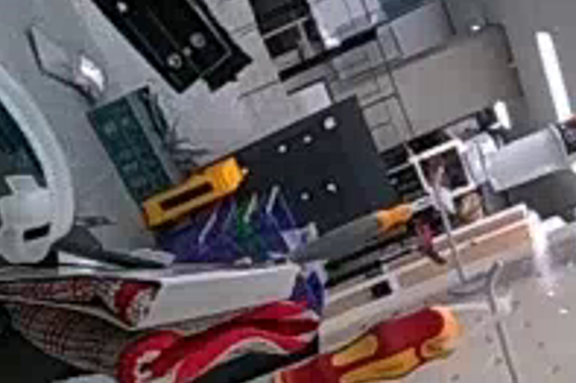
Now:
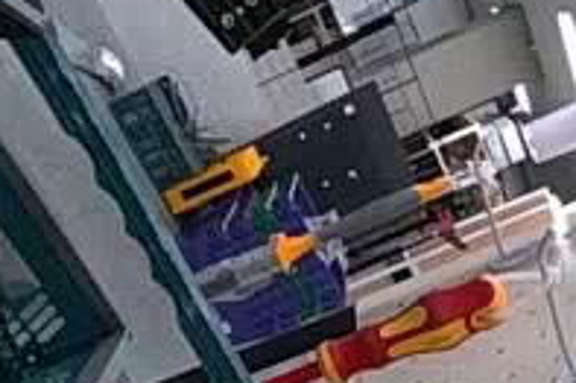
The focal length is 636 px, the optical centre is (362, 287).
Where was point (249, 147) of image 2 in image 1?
[229, 159]
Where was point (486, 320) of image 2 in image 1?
[436, 349]
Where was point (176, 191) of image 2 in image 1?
[155, 202]
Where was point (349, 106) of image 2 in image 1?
[329, 120]
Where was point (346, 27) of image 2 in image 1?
[329, 40]
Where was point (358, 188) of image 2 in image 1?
[337, 202]
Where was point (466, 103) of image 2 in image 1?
[446, 118]
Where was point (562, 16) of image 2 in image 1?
[542, 36]
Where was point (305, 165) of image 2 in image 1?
[285, 177]
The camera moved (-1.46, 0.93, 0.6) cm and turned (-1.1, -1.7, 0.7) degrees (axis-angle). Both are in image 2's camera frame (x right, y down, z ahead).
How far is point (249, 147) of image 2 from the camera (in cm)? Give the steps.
Same point in image 1: (229, 159)
Lens distortion: small
Without the rotation = (229, 159) rotated by (1.1, 1.7, -0.7) degrees = (246, 149)
Shift in x = 246 - 249 = -3 px, too small to triangulate
Depth ≈ 310.8 cm
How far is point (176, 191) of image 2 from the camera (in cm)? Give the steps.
Same point in image 1: (155, 202)
Lens distortion: small
Without the rotation = (155, 202) rotated by (1.1, 1.7, -0.7) degrees = (174, 193)
Shift in x = 174 - 176 = -2 px, too small to triangulate
Depth ≈ 291.3 cm
